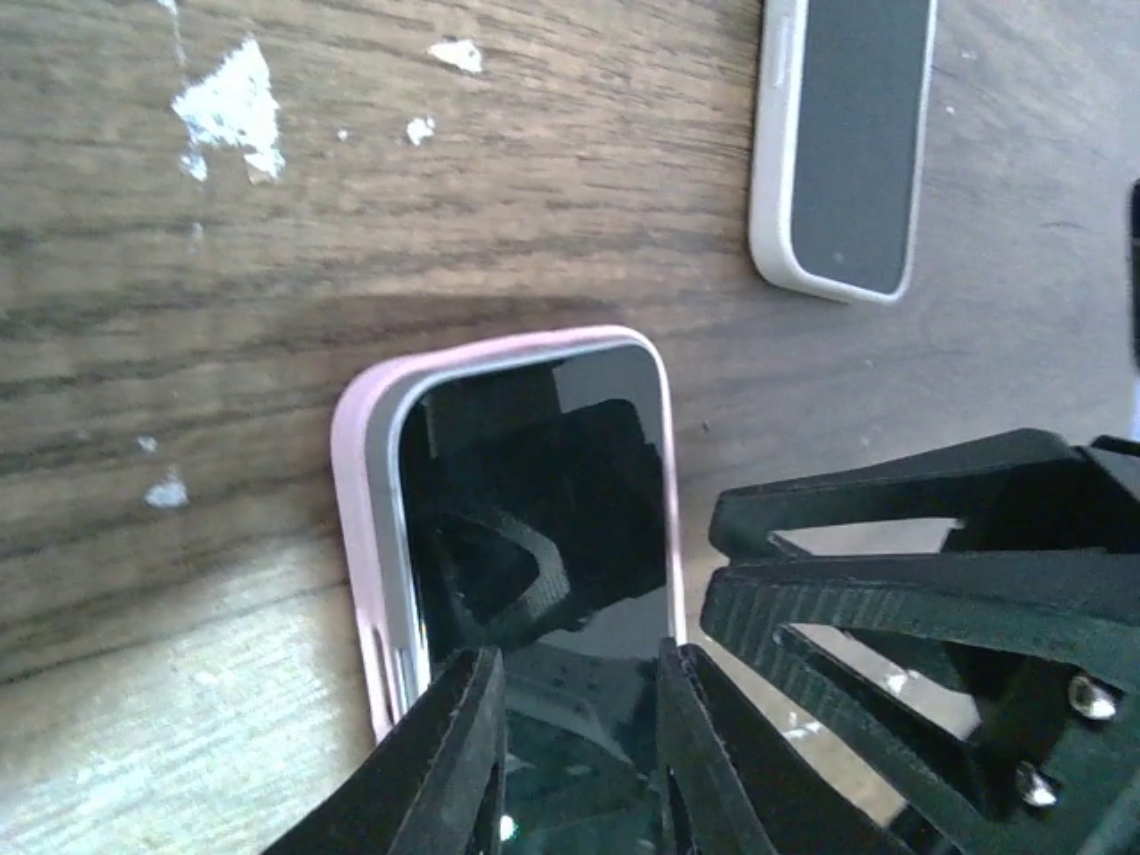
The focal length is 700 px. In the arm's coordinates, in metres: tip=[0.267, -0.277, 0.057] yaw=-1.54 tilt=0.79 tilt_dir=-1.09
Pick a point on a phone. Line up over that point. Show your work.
Phone: at (504, 471)
Where the gripper would land: (464, 626)
Offset right in the picture ≈ 0.009 m
Offset up in the picture ≈ 0.026 m
Picture right, in the arm's axes = (cos(yaw), sin(yaw)) = (cos(-1.54), sin(-1.54)) = (0.031, -1.000)
Picture up, in the arm's axes = (-sin(yaw), cos(yaw)) = (1.000, 0.031)
Move = offset right × picture right + offset up × picture up = 0.009 × (0.031, -1.000) + 0.026 × (1.000, 0.031) = (0.026, -0.008) m
Goal = tip + move = (0.267, -0.277) + (0.026, -0.008) = (0.293, -0.285) m
Distance to move = √(0.026² + (-0.008)²) = 0.027 m
Lined up before moving (within 0.02 m)? 0.027 ≥ 0.02, so no
